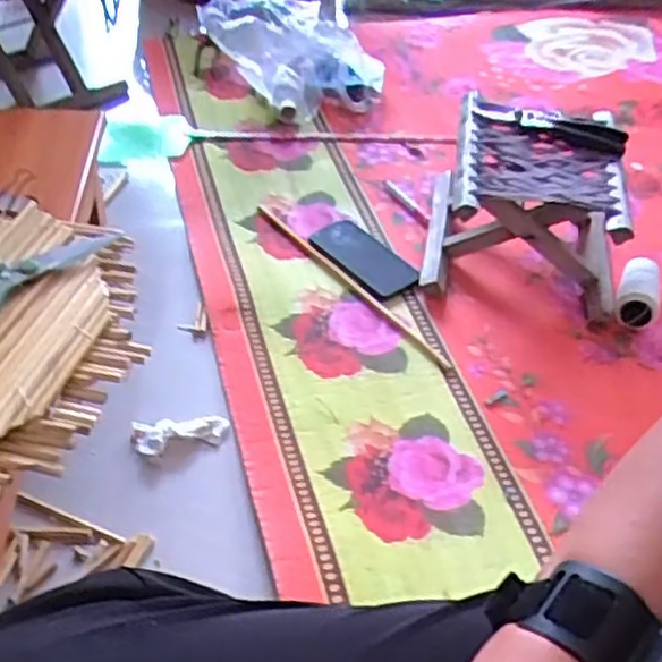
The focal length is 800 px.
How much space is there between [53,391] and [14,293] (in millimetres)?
115

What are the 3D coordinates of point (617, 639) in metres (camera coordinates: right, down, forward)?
(0.106, 0.114, 0.295)

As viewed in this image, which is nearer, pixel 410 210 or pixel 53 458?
pixel 53 458

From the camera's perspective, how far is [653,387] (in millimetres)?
964

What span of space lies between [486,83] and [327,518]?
3.019 feet

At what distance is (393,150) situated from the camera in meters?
1.264

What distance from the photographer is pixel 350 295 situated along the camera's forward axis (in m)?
1.046

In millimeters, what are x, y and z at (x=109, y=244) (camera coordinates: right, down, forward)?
(-206, -81, 740)

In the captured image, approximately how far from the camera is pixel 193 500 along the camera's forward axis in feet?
2.724

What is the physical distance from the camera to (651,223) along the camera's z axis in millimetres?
1217

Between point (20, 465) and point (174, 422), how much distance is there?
31.2cm

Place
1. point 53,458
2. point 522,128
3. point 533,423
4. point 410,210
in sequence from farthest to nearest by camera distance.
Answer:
point 410,210 → point 522,128 → point 533,423 → point 53,458

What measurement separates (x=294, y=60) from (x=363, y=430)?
0.654 metres

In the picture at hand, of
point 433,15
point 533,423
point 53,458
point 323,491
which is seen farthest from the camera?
point 433,15

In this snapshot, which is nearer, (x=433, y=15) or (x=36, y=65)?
(x=36, y=65)

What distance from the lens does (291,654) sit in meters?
0.330

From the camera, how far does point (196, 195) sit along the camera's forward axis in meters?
1.160

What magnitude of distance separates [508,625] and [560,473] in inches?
23.56

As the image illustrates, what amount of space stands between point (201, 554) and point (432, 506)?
0.801 ft

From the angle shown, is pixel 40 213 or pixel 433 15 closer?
pixel 40 213

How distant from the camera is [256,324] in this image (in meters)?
1.001

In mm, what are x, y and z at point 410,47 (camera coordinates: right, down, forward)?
(145, -515, 1459)

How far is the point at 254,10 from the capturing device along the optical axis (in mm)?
1240
